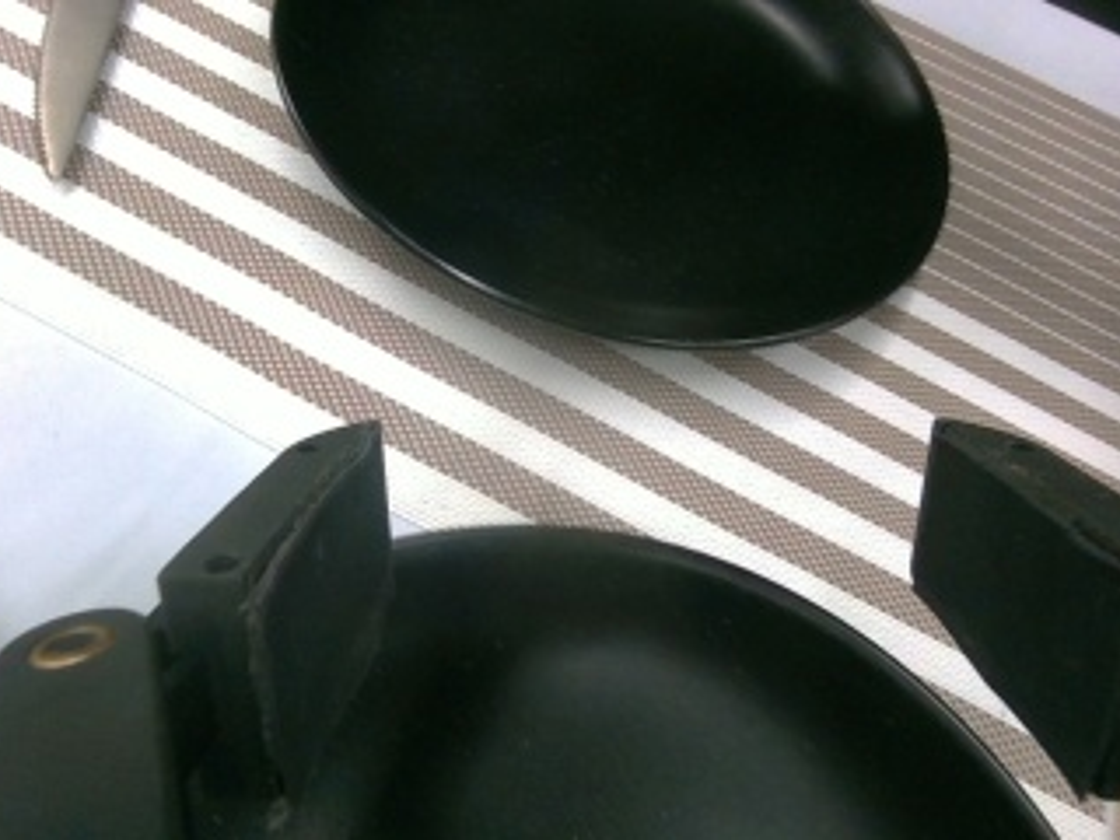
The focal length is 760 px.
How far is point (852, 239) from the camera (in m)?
0.233
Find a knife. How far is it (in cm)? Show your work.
Position in the image: (61, 85)
Endpoints: (40, 72), (93, 90)
Size in the image = √((93 - 40)² + (90 - 72)²) = 56 px
Actual size ≈ 1.5 cm
Distance from the camera = focal length · actual size / size in the image = 760 · 1.5 / 56 = 20.4 cm
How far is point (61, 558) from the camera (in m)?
0.158
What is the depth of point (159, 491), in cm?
16.9
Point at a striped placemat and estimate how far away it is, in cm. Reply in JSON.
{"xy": [197, 257], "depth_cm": 19.9}
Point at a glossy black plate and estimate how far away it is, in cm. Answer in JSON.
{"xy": [656, 162], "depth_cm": 24.3}
